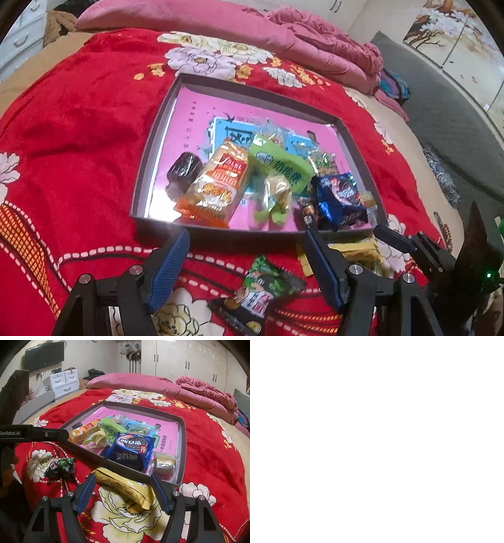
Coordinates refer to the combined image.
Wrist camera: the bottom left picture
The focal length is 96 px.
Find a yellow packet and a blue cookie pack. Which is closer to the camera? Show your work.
Yellow packet: at (129, 488), depth: about 11.5 cm
Blue cookie pack: at (131, 449), depth: about 13.8 cm
Depths: 11.5 < 13.8
Closer: yellow packet
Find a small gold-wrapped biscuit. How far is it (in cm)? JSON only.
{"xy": [165, 462], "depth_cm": 13.9}
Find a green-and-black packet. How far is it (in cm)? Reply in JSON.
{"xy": [61, 466], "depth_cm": 13.8}
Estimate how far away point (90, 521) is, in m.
0.099
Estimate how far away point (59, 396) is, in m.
1.056
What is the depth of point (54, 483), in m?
0.139
